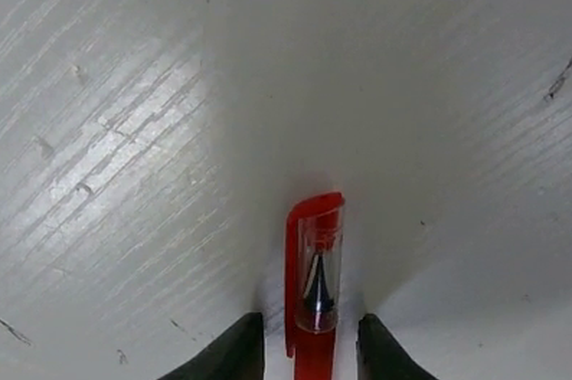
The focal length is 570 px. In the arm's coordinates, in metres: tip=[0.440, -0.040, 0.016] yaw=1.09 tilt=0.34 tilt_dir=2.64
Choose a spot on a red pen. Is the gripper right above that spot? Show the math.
Red pen: at (316, 301)
Spot straight below the gripper: (308, 326)
Error right in the image: about 0.002 m
Error up in the image: about 0.011 m
Image right, in the arm's axes = (cos(yaw), sin(yaw)) = (cos(1.09), sin(1.09)) = (0.462, 0.887)
Image up, in the arm's axes = (-sin(yaw), cos(yaw)) = (-0.887, 0.462)
Move = error right * image right + error up * image up = 0.002 * (0.462, 0.887) + 0.011 * (-0.887, 0.462) = (-0.009, 0.007) m
New position = tip + move = (0.440, -0.040) + (-0.009, 0.007) = (0.431, -0.033) m
Length of the move = sqrt((-0.009)^2 + 0.007^2) = 0.011 m
Lined up (within 0.02 m)? 0.011 < 0.02, so yes
